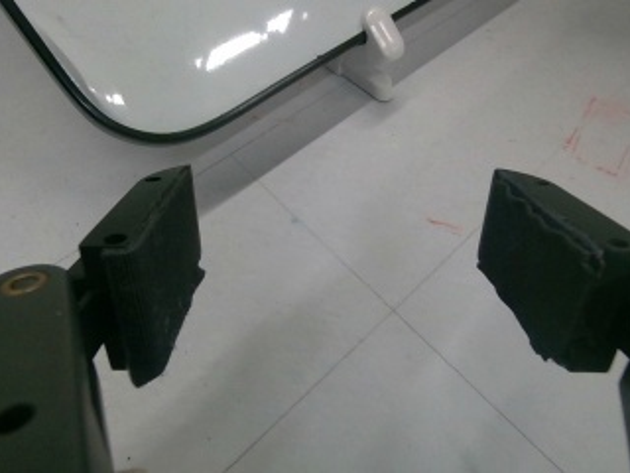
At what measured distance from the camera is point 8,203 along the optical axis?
165mm

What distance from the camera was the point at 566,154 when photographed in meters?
0.187

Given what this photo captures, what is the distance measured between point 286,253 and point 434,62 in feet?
0.433

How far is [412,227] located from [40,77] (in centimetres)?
18.7

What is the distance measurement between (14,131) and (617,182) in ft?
0.852

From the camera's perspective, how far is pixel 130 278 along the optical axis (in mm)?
76

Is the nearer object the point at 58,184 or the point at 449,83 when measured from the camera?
the point at 58,184

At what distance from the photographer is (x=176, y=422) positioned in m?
0.126

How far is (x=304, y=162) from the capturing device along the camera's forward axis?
0.180m

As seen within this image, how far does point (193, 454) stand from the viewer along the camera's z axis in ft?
0.399

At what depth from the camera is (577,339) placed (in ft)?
0.258

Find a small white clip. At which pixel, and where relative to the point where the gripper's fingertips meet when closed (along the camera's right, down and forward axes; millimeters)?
[380,30], offset (22, -79, 65)

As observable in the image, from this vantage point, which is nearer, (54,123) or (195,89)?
(195,89)

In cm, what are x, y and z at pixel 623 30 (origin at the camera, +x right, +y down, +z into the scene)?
(17.1, -11.4, 23.5)

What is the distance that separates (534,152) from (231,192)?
5.20 inches

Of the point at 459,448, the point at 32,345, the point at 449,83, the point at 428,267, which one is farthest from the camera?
the point at 449,83

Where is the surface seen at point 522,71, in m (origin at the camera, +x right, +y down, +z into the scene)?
(0.105, -0.083, 0.214)

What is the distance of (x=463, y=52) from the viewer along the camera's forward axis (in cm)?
22.0
